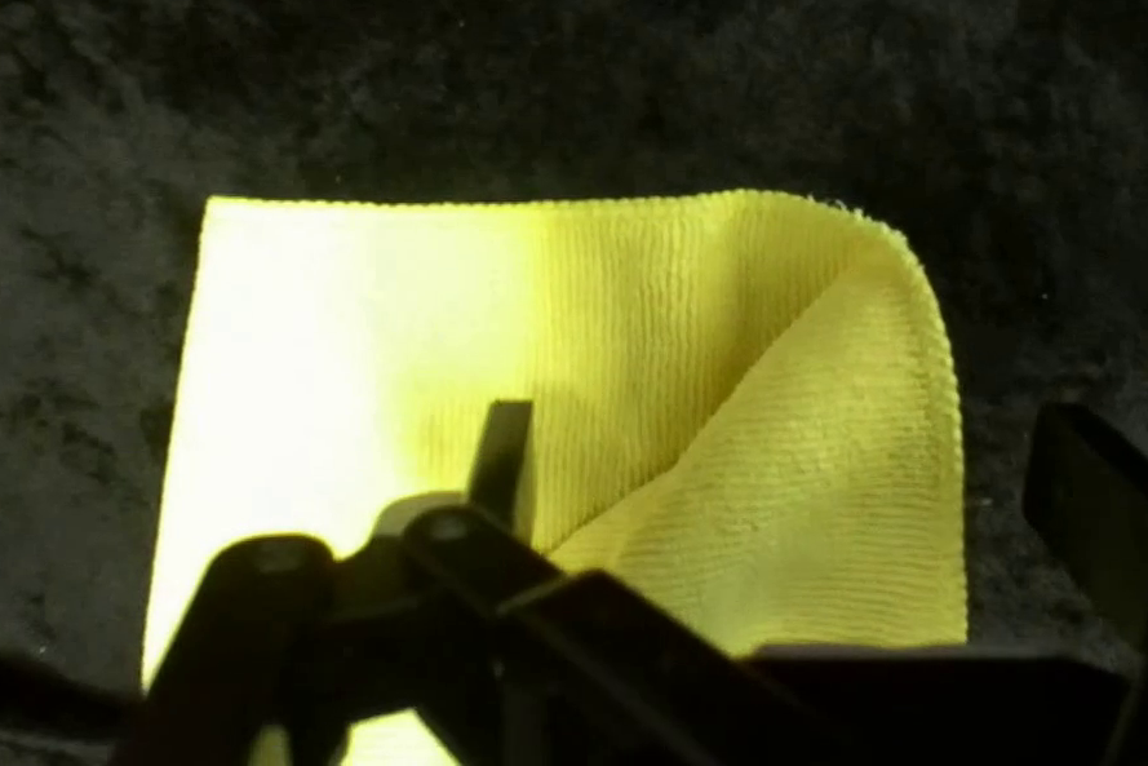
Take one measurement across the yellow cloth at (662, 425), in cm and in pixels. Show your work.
Real size ~ 14.0 cm
Endpoints: (172, 440), (958, 417)
Size in pixels = sqrt((958 - 172)**2 + (440 - 417)**2) = 786 px
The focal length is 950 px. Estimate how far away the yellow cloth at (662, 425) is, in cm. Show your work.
Depth = focal length * real size / size in pixels = 950 * 14.0 / 786 = 16.9 cm
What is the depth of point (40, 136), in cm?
18.2
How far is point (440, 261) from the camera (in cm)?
17.3
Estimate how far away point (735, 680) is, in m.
0.082
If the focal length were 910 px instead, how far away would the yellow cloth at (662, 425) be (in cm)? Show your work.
Depth = focal length * real size / size in pixels = 910 * 14.0 / 786 = 16.2 cm
